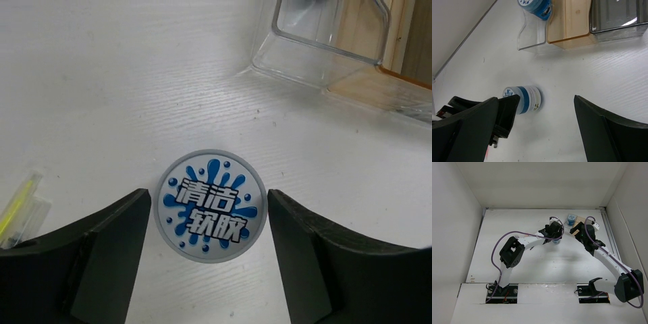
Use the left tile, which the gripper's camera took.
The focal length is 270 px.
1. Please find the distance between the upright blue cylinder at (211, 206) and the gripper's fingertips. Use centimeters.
Approximately 0.7cm.
